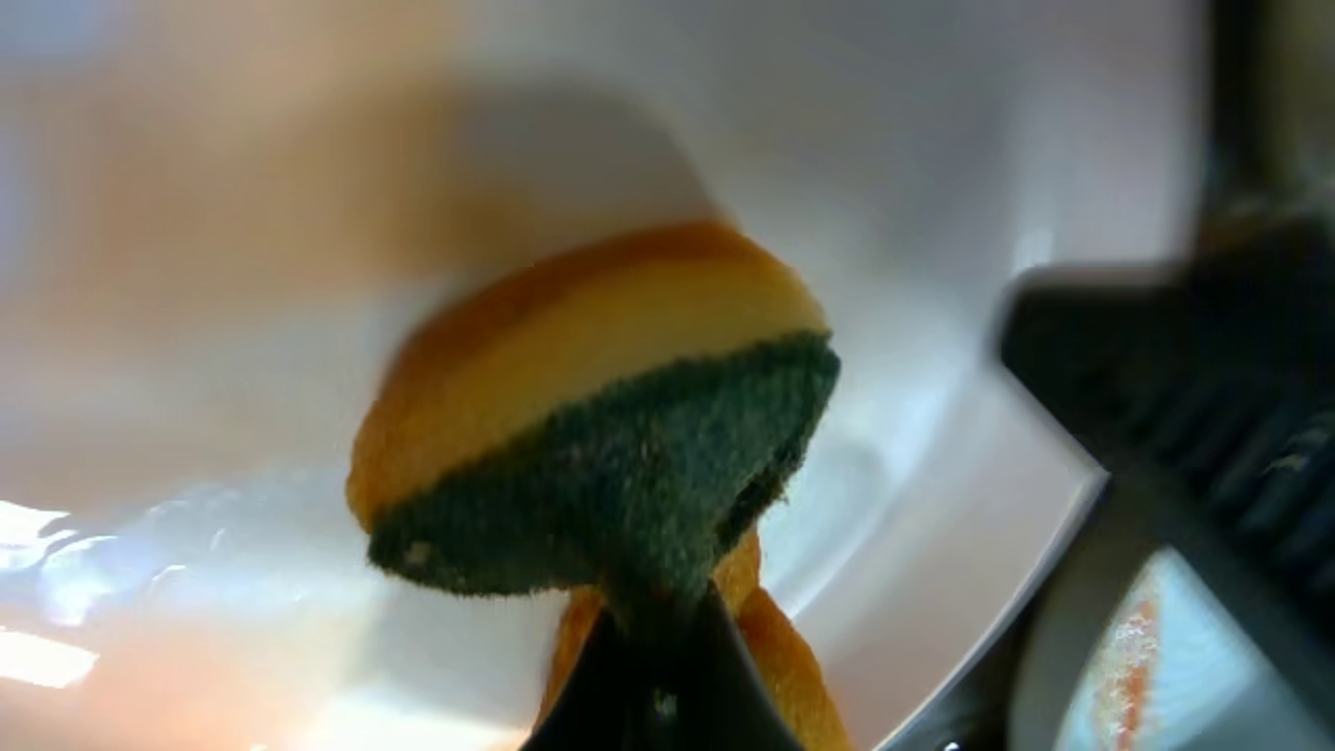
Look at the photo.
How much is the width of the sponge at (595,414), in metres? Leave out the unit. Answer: 0.047
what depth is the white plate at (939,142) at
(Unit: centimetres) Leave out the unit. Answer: 10.0
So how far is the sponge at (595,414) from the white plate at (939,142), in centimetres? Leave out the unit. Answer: 6.8
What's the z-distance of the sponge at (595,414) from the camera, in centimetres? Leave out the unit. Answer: 7.4
